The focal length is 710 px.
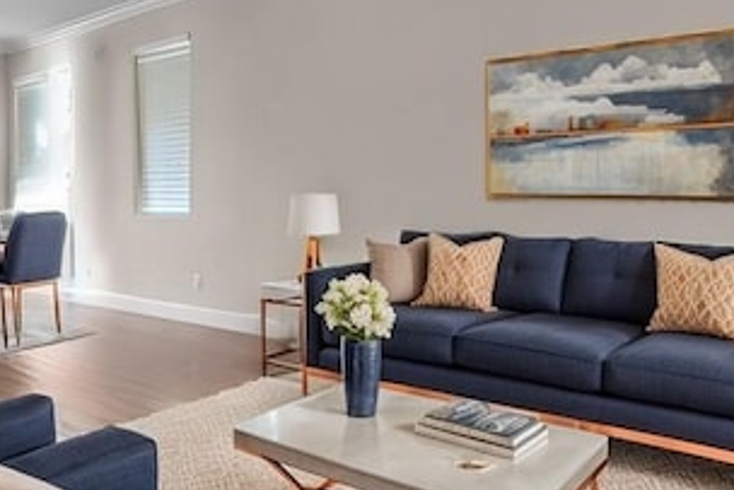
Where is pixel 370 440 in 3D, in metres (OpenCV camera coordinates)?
(-0.01, 0.58, 2.24)

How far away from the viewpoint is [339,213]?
4765mm

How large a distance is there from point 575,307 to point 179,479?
81.0 inches

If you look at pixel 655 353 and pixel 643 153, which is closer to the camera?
pixel 655 353

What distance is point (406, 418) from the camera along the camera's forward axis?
2.45m

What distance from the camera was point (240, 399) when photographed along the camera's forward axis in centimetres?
374

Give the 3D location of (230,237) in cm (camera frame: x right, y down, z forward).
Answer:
(-107, -6, 541)

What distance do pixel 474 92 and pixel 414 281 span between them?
1181mm

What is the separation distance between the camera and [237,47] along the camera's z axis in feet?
17.2

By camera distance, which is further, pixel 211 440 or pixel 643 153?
pixel 643 153

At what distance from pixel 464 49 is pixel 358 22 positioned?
0.80 metres

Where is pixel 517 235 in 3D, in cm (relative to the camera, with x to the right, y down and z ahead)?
(81, -7, 414)

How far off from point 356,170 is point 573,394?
212 centimetres

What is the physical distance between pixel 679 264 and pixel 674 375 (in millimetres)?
627

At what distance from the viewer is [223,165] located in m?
5.40

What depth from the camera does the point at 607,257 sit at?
145 inches

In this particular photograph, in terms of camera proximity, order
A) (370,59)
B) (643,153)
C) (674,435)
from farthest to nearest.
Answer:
(370,59), (643,153), (674,435)

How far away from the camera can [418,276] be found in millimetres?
3938

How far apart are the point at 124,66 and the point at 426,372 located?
13.8ft

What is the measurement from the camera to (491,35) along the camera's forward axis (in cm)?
411

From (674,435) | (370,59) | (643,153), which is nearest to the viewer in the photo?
(674,435)

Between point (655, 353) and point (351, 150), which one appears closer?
point (655, 353)

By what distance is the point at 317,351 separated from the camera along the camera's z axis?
3779 mm
